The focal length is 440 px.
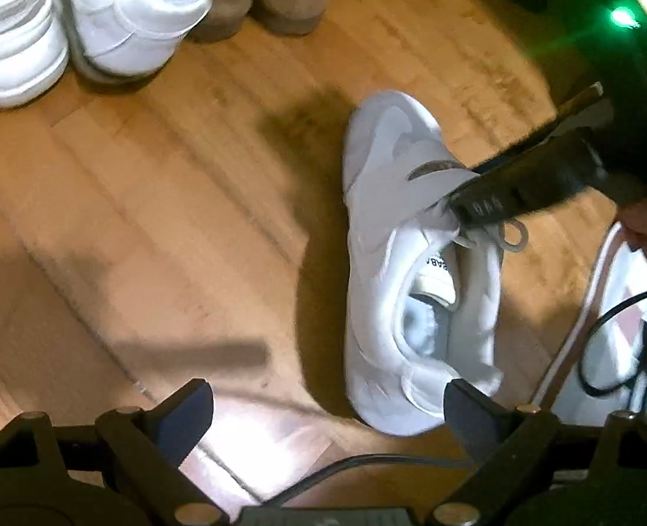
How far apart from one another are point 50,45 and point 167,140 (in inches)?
4.71

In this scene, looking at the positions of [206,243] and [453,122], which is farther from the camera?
[453,122]

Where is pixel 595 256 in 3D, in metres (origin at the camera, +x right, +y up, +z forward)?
(0.329, 0.012, 0.462)

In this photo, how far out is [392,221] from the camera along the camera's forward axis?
0.239 m

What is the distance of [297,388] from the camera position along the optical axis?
28.7cm

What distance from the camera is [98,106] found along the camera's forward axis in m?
0.286

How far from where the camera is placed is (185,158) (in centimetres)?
30.2

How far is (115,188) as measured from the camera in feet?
0.907

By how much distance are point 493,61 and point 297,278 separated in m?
0.401

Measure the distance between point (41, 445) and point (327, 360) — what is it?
0.240 meters

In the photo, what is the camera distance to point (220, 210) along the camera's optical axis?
0.989 ft

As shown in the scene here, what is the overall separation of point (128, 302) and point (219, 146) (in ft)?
0.435

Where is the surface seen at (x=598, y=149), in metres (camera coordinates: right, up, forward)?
(0.113, 0.049, 0.152)

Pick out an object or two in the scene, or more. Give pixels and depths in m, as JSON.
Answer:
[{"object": "wooden floor", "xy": [97, 249], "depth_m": 0.261}]

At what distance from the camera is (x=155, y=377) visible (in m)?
0.253

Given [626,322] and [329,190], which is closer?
[329,190]

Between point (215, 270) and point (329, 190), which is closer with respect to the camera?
point (215, 270)

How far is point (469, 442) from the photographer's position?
0.365 feet
